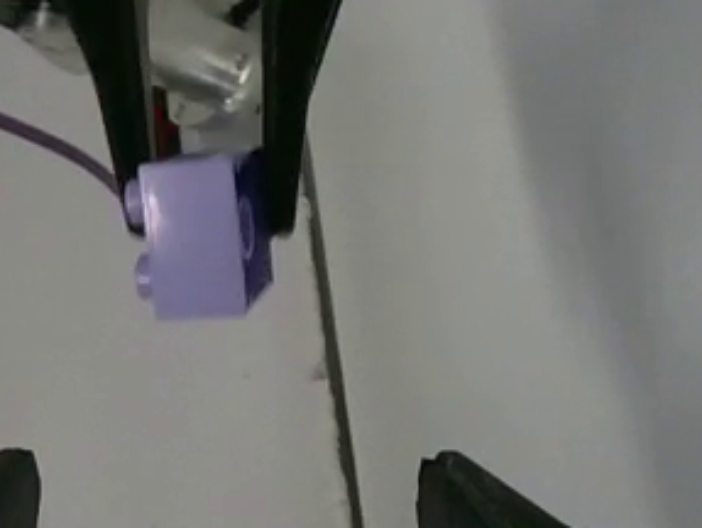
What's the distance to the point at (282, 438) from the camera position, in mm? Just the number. 493
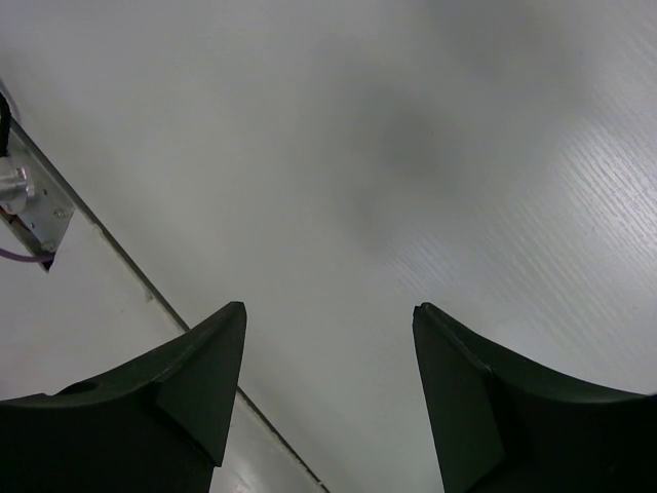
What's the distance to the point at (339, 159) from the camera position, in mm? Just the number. 290
